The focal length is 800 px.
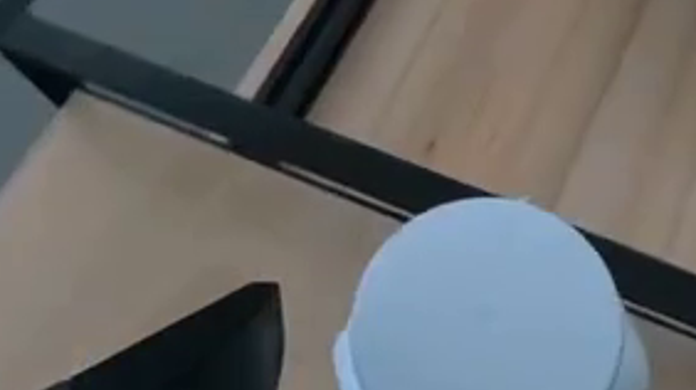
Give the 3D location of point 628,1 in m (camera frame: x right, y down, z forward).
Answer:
(0.145, -0.100, 0.396)

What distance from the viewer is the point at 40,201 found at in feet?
0.74

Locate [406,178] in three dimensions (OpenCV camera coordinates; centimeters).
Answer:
(1.3, -0.4, 17.7)

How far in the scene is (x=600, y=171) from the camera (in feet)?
1.18

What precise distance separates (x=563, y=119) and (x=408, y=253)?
278 mm

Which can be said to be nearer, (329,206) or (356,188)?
(356,188)

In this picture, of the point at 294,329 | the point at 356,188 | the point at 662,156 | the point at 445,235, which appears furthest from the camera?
the point at 662,156

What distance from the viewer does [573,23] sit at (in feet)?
1.30

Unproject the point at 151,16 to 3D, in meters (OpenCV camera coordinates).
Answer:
(-0.358, -0.335, 1.561)

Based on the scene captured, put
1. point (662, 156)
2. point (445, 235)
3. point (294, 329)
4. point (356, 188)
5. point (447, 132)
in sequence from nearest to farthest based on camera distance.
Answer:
1. point (445, 235)
2. point (356, 188)
3. point (294, 329)
4. point (662, 156)
5. point (447, 132)

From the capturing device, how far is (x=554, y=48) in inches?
15.45

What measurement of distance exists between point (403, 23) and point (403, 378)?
0.32 meters

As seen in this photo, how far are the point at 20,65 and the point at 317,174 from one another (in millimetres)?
89

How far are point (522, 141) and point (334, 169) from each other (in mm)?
211

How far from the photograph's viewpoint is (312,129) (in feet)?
0.61

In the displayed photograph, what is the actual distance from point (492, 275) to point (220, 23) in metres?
1.47

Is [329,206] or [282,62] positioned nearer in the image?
[329,206]

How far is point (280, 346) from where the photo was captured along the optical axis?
10.7cm

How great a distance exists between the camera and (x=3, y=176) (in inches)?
57.58

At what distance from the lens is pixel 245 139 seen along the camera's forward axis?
0.623ft

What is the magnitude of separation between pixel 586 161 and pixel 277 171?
203 millimetres

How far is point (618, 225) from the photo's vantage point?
0.35 metres

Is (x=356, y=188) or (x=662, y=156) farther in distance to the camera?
(x=662, y=156)
